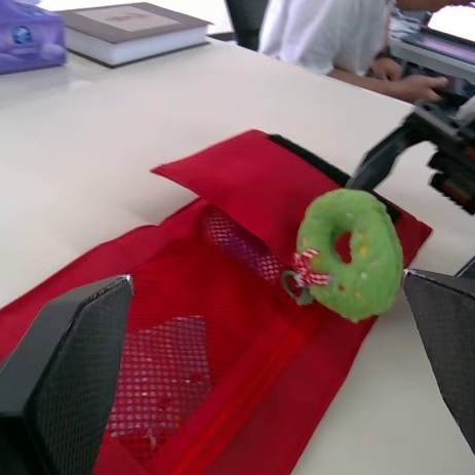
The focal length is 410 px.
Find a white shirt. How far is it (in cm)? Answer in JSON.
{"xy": [320, 36], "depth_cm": 86.8}
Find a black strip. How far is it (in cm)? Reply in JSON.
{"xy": [318, 163], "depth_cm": 30.2}
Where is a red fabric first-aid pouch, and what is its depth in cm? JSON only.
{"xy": [234, 369], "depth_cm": 22.1}
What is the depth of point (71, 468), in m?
0.07
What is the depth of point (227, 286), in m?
0.26
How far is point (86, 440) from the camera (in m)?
0.07
